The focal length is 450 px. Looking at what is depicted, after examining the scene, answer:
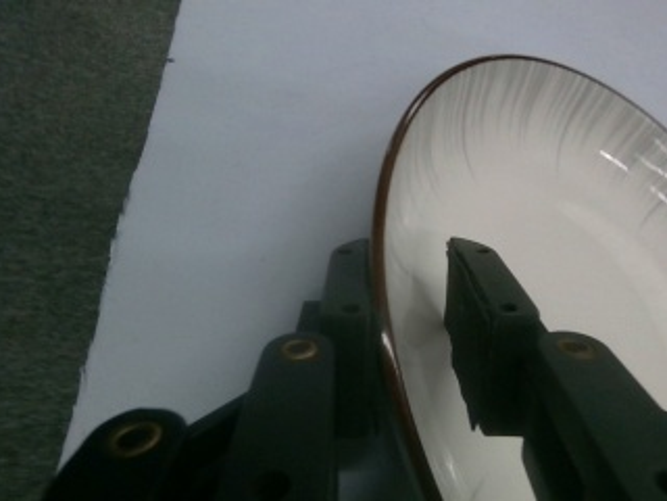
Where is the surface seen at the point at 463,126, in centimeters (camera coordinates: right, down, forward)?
(3.5, -3.4, 12.0)

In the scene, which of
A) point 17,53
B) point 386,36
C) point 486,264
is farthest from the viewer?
point 17,53

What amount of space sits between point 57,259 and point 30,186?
0.132 metres

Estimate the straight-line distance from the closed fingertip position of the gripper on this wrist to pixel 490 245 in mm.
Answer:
34

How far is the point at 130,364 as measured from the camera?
0.303ft

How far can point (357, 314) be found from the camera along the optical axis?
0.241 feet

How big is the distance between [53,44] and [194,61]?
924mm

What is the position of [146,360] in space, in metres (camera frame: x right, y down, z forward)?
(-0.037, 0.022, 0.094)

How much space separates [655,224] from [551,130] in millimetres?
60

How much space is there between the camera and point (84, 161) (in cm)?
78.8

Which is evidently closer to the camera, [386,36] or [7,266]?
[386,36]

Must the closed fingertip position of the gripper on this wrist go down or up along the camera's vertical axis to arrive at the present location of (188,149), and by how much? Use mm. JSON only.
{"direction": "up", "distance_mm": 33}

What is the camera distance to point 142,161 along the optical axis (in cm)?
11.1

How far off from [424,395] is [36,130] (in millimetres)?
886

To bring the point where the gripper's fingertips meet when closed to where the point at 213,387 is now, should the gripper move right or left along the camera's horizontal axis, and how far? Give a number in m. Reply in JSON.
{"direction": "left", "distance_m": 0.043}

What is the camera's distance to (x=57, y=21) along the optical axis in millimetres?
883

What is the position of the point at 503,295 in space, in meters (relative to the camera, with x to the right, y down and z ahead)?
(0.029, 0.008, 0.074)

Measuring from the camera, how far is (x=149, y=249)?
10.3cm

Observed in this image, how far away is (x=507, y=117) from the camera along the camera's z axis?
136mm

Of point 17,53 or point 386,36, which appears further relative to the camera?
point 17,53

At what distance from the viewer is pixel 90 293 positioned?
0.704 metres

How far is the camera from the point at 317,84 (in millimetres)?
146

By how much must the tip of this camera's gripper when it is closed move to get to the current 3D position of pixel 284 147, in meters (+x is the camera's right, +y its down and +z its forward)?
(-0.032, -0.037, 0.018)

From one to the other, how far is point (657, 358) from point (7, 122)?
92.5cm

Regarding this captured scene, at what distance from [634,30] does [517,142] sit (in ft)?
0.768

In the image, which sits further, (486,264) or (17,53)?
(17,53)

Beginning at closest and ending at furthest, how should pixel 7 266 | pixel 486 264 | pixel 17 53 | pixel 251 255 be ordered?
pixel 486 264 < pixel 251 255 < pixel 7 266 < pixel 17 53
